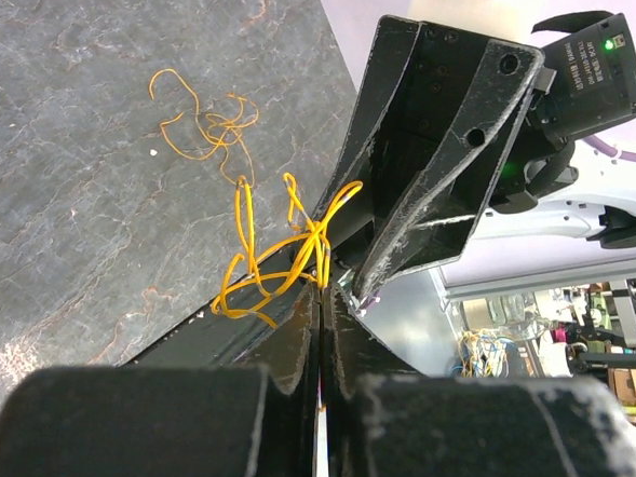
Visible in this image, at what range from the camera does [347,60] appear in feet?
2.545

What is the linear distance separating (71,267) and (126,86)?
177mm

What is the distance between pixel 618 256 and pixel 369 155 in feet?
2.295

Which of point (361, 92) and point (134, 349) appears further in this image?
point (134, 349)

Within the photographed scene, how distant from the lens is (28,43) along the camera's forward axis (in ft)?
1.093

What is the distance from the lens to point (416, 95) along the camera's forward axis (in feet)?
0.642

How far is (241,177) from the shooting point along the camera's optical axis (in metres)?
0.479

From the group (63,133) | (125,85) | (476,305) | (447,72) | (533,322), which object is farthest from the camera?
(476,305)

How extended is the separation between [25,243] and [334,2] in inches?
25.85

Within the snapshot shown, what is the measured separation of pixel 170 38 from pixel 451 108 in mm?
370

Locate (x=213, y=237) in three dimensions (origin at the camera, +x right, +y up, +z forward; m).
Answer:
(-0.107, 0.001, 0.436)

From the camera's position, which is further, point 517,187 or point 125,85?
point 125,85

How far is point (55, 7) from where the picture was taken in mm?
356

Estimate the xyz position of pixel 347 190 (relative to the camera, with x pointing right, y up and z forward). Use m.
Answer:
(0.012, 0.021, 0.181)

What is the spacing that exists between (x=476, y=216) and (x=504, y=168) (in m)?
0.115

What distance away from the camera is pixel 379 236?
0.166 meters

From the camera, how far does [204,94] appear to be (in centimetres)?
46.7

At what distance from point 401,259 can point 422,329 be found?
2.020 ft

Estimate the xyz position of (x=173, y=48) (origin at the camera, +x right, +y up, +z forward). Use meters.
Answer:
(-0.152, 0.200, 0.446)

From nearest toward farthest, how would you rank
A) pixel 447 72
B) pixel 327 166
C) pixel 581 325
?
pixel 447 72 → pixel 327 166 → pixel 581 325

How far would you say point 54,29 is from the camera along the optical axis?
1.152ft

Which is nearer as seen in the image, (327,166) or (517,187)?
(517,187)

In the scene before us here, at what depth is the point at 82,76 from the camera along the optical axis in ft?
1.187
